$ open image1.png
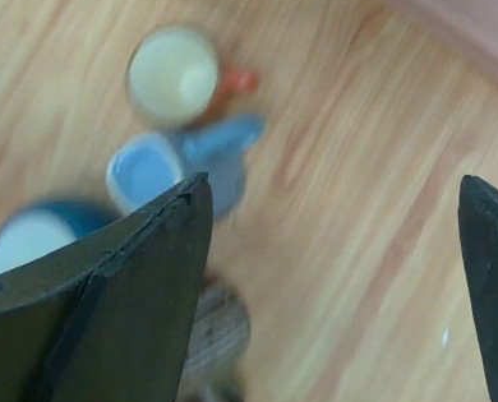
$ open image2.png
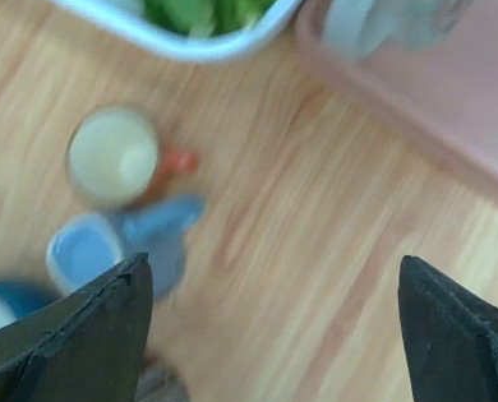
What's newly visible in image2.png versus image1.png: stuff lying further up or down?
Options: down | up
up

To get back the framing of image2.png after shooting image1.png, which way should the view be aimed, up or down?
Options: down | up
up

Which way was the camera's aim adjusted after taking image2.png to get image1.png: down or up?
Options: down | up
down

